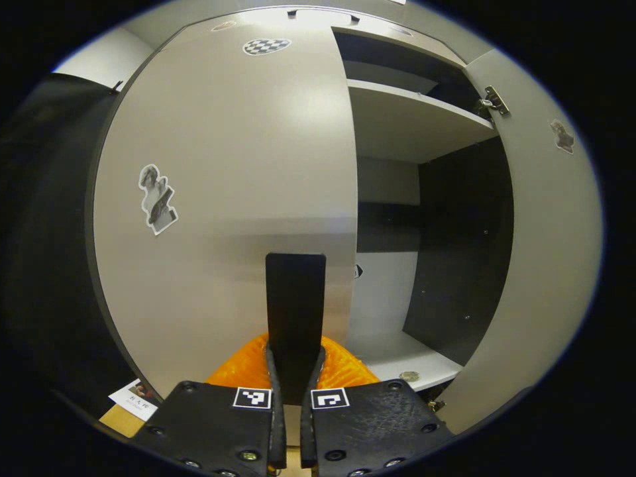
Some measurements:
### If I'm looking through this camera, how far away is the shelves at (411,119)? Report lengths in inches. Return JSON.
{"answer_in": 8.8}

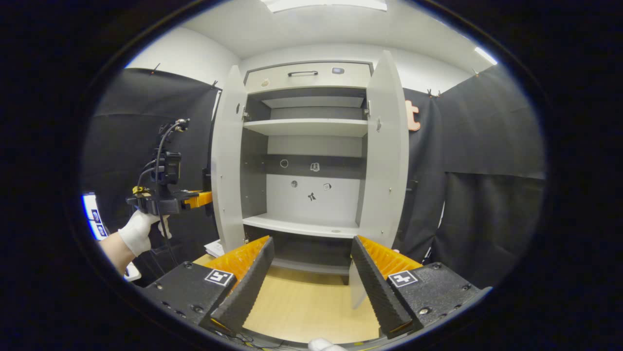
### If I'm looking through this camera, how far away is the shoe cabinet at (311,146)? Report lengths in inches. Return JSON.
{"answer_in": 31.8}

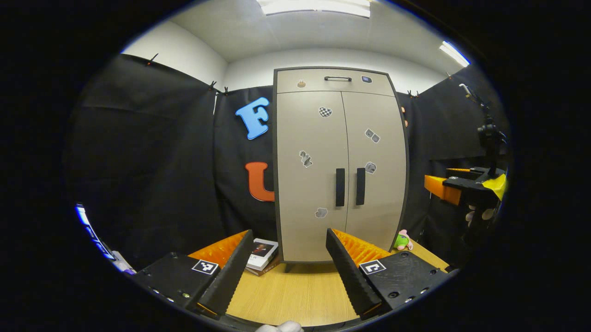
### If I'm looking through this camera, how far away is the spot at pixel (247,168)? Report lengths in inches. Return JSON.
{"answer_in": 38.1}

